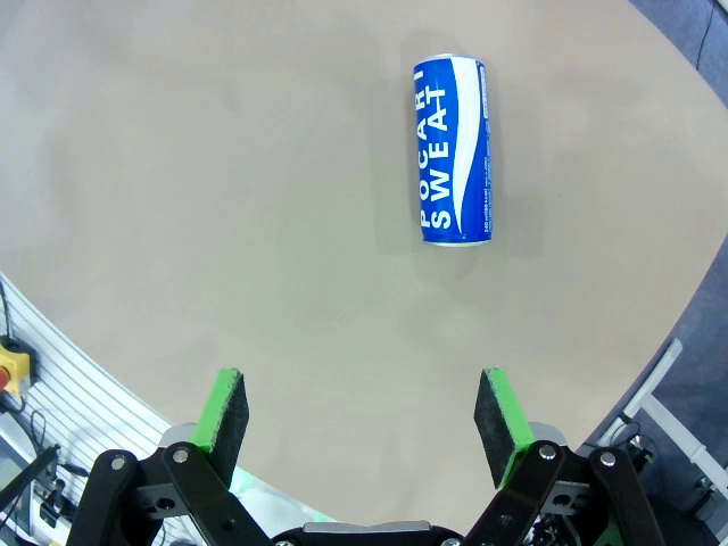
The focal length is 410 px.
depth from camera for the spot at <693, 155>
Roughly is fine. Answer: Approx. 29 cm.
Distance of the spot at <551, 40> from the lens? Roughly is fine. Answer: Approx. 28 cm.
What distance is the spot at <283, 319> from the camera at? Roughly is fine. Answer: Approx. 34 cm.
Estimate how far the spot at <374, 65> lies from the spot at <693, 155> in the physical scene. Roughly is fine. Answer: Approx. 31 cm.
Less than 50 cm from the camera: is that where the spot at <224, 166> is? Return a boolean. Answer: True
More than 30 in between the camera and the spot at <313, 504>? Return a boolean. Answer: False
